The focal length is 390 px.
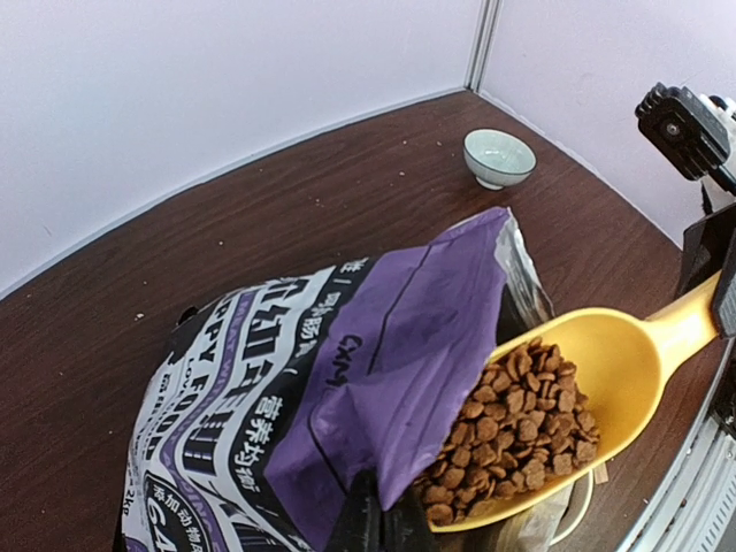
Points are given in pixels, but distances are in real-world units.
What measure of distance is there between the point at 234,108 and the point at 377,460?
573 mm

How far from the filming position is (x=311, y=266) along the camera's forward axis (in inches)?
17.85

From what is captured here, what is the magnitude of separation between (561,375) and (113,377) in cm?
42.8

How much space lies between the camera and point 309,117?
61.3 centimetres

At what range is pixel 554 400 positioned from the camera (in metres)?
0.129

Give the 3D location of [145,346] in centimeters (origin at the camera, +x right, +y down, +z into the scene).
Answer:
(-26.0, 6.6, 37.7)

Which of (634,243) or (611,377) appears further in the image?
(634,243)

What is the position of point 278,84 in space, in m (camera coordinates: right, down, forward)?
(-0.153, -0.314, 0.530)

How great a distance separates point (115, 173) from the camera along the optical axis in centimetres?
44.9

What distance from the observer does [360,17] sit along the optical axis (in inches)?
20.52

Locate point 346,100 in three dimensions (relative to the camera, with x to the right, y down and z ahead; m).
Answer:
(-0.055, -0.333, 0.635)

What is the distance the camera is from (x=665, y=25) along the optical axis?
0.404 m

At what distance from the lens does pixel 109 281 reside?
0.421 metres

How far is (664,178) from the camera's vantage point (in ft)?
1.814

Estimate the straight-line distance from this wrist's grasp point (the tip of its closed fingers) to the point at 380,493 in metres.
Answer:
0.022

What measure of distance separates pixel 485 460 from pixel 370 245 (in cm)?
37.9

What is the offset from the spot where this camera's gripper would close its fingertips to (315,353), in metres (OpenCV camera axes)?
(-0.024, -0.029, 0.046)

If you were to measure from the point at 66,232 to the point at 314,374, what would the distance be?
55.3 cm

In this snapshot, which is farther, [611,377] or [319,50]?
[319,50]

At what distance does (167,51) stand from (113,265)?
292mm

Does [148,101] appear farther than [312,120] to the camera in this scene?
No

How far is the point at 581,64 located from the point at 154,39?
70.4cm

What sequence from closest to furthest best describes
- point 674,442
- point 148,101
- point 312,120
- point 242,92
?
point 674,442 → point 148,101 → point 242,92 → point 312,120

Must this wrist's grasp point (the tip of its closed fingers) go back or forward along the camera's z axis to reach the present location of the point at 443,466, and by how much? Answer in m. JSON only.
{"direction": "forward", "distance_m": 0.030}

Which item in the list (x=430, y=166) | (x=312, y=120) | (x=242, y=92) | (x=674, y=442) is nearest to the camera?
(x=674, y=442)

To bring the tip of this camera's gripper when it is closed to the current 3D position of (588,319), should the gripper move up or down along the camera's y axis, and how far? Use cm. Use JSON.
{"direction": "up", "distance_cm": 4.1}

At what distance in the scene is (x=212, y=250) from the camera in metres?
0.460
